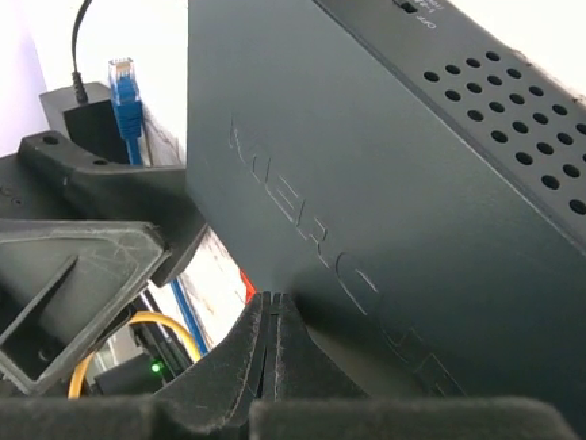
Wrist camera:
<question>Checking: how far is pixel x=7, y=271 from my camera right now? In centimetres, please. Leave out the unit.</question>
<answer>21</answer>
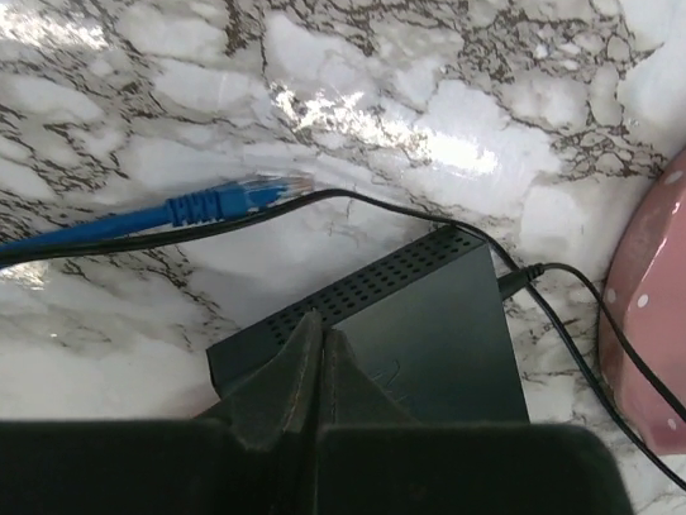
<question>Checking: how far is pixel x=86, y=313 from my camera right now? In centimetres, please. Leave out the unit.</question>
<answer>15</answer>
